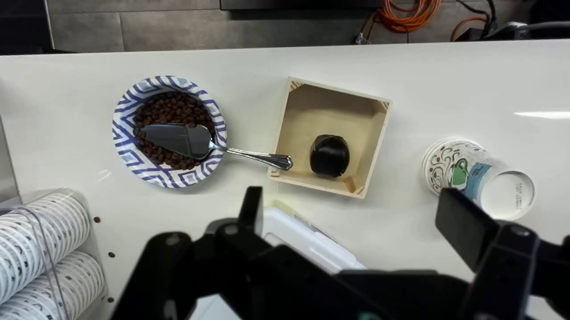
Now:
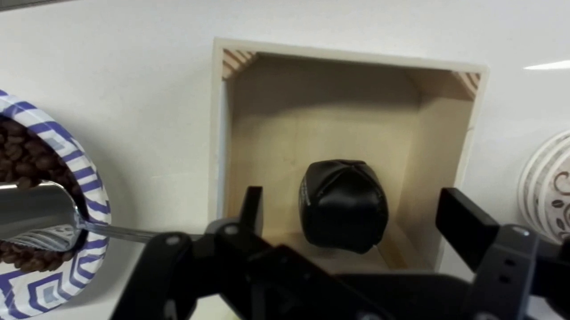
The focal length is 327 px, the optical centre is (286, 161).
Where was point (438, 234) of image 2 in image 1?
[368, 170]
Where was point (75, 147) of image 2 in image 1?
[219, 112]
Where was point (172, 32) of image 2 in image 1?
[264, 68]
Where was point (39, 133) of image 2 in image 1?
[206, 104]
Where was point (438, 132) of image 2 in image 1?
[376, 127]
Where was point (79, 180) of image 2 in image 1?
[216, 126]
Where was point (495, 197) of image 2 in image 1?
[408, 167]
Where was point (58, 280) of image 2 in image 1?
[194, 172]
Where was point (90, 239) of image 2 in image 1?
[215, 153]
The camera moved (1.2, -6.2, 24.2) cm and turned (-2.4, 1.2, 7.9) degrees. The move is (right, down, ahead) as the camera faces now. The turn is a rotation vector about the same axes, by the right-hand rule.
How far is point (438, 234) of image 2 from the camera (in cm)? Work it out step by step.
Match in image 1: (368, 170)
Lens distortion: small
With the camera's turn undone = (368, 170) rotated by (2.4, -1.2, -7.9) degrees = (360, 145)
Disparity in y = 145 - 234 = -89 px
Pixels from centre = 145 - 161 = -16 px
Depth = (focal length · move down - pixels from centre · move ahead) / disparity = (327 · (-6.2) - (-16) · 24.2) / (-89) = (-2027.4 - (-387.2)) / (-89) = -1640.2 / (-89) = 18.4 cm
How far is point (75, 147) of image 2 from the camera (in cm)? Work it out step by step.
Match in image 1: (219, 112)
Lens distortion: small
With the camera's turn undone = (219, 112) rotated by (2.4, -1.2, -7.9) degrees = (204, 108)
Disparity in x = 204 - 75 = 129 px
Pixels from centre = 204 - 286 = -82 px
Depth = (focal length · move right - pixels from centre · move ahead) / disparity = (327 · 1.2 - (-82) · 24.2) / 129 = (392.4 - (-1984.4)) / 129 = 2376.8 / 129 = 18.4 cm
